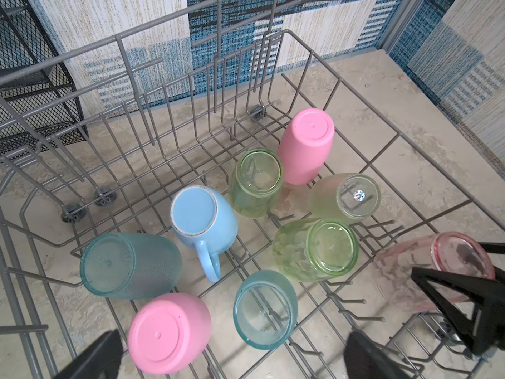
How far into the scene is the light-blue mug, counting from the camera?
A) 27.4 centimetres
B) 38.7 centimetres
C) 77.2 centimetres
D) 54.7 centimetres
-> A
the pink cup seen at (308, 135), width
A) 7.0 centimetres
B) 3.9 centimetres
-> A
How long is the pink cup seen at (308, 135) in actual size?
A) 24.3 centimetres
B) 11.5 centimetres
-> B
